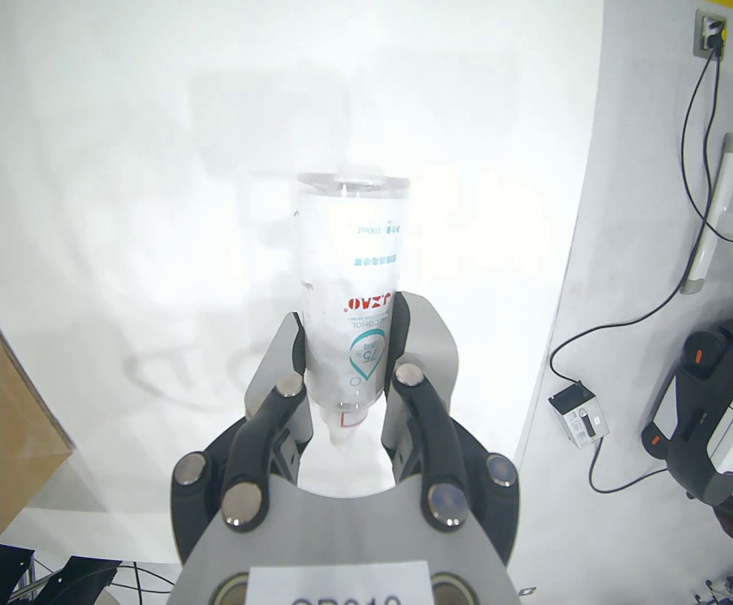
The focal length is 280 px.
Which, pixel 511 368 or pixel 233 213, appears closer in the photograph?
pixel 233 213

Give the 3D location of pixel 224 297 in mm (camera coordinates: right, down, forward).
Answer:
(-76, -3, 156)

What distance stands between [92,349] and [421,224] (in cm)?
21.1

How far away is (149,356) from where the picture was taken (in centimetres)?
17.0

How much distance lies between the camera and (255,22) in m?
0.105

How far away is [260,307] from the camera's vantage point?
159 millimetres

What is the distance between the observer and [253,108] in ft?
0.390

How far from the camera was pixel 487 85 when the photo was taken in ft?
0.384

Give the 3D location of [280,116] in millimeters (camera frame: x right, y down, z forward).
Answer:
(-35, -84, 121)

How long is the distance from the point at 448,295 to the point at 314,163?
10.0 cm

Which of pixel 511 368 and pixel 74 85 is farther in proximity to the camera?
pixel 511 368

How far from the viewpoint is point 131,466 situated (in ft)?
0.685

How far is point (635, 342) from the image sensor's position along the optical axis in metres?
0.866

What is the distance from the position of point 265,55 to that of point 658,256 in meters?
1.176

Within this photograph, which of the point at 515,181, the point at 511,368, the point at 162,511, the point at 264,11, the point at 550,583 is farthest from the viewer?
the point at 550,583

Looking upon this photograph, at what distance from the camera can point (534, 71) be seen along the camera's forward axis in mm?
115

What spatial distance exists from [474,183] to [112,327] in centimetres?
21.9

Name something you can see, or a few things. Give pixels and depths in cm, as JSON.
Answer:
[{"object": "bottle", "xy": [351, 274], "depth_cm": 8.8}]
